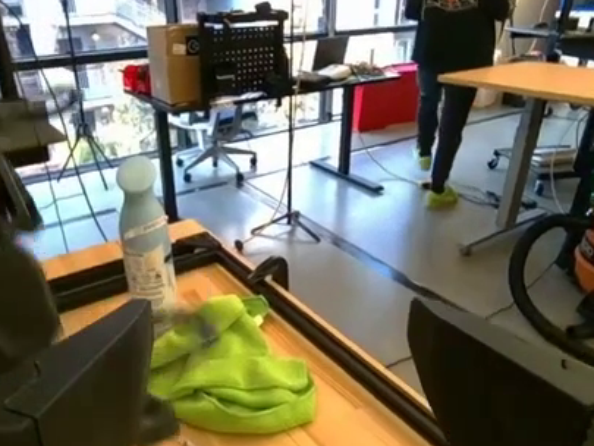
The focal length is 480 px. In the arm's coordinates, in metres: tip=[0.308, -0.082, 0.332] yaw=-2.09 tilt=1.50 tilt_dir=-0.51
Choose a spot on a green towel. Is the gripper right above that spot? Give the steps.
Green towel: at (238, 390)
Where the gripper would land: below the image
Gap right in the image ≈ -0.030 m
Gap up in the image ≈ 0.304 m
Image right, in the arm's axes = (cos(yaw), sin(yaw)) = (cos(-2.09), sin(-2.09)) = (-0.496, -0.868)
Image up, in the arm's axes = (-sin(yaw), cos(yaw)) = (0.868, -0.496)
Move = gap right × image right + gap up × image up = -0.030 × (-0.496, -0.868) + 0.304 × (0.868, -0.496) = (0.279, -0.125) m
Goal = tip + move = (0.308, -0.082) + (0.279, -0.125) = (0.587, -0.207) m
Distance to move = √(0.279² + (-0.125)²) = 0.306 m
Lined up (within 0.02 m)? 0.306 ≥ 0.02, so no
